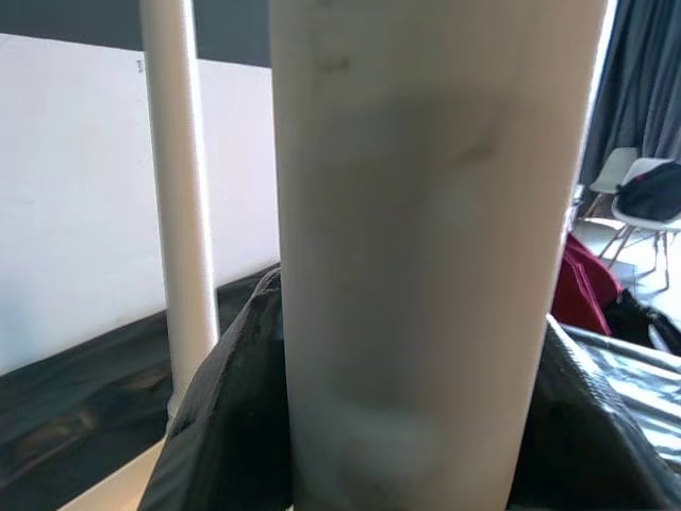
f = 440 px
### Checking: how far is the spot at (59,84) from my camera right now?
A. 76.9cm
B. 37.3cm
B

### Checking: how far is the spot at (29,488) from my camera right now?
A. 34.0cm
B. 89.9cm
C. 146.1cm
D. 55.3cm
A

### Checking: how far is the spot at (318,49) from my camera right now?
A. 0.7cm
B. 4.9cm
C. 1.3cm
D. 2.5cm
B

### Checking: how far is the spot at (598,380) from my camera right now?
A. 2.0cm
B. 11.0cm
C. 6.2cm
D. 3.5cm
C

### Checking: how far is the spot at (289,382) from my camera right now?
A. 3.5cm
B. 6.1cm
B

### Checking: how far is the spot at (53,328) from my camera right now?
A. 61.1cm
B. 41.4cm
B

